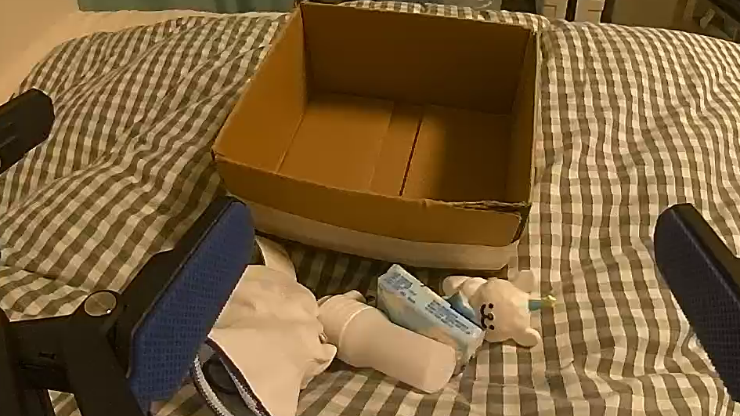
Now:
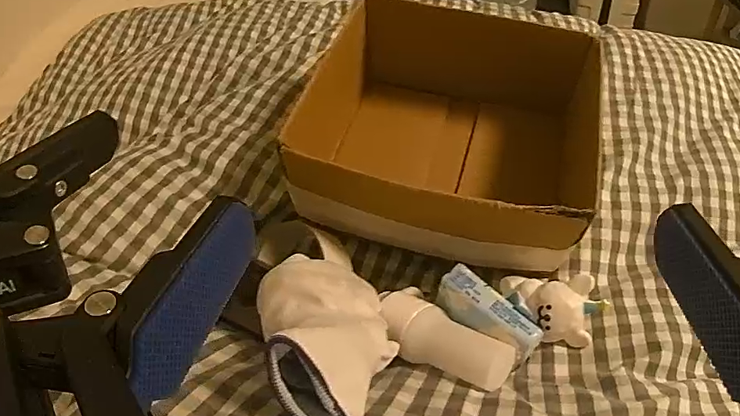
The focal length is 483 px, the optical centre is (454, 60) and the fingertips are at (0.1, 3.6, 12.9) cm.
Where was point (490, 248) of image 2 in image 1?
[431, 248]
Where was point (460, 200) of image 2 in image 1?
[395, 201]
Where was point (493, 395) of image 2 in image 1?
[433, 396]
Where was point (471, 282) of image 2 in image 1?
[406, 283]
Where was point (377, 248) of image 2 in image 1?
[322, 254]
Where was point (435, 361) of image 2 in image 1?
[375, 364]
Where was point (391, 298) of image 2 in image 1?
[331, 302]
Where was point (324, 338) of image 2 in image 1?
[250, 341]
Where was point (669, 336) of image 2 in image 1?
[622, 330]
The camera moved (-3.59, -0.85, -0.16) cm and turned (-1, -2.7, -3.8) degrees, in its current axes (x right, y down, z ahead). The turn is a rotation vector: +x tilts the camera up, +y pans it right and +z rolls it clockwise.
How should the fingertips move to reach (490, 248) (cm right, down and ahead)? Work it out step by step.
In image 1: (431, 248)
Lens distortion: too large to triangulate
Depth by eye ≈ 32.5 cm
Right of the camera ≈ 2.6 cm
Down from the camera ≈ 13.4 cm
From the fingertips = (right, down, depth) - fingertips = (2.6, 13.4, 32.5) - (0.1, 3.6, 12.9) = (2.5, 9.8, 19.6) cm
Between the fingers? no
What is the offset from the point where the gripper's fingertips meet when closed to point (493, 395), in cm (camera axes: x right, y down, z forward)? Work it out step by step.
In image 1: (433, 396)
Lens distortion: too large to triangulate
Depth by eye ≈ 22.5 cm
Right of the camera ≈ 2.2 cm
Down from the camera ≈ 19.0 cm
From the fingertips = (right, down, depth) - fingertips = (2.2, 19.0, 22.5) - (0.1, 3.6, 12.9) = (2.1, 15.4, 9.6) cm
Between the fingers? no
